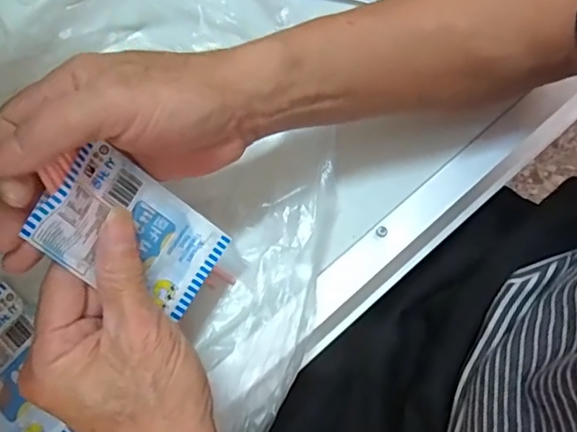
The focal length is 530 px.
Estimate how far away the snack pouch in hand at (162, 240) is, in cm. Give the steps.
Endpoints: (39, 197), (194, 299)
True span ~ 9.9 cm
Span in pixels = sqrt((194 - 39)**2 + (299 - 197)**2) = 186 px
Depth = focal length * true span / span in pixels = 530 * 9.9 / 186 = 28.2 cm
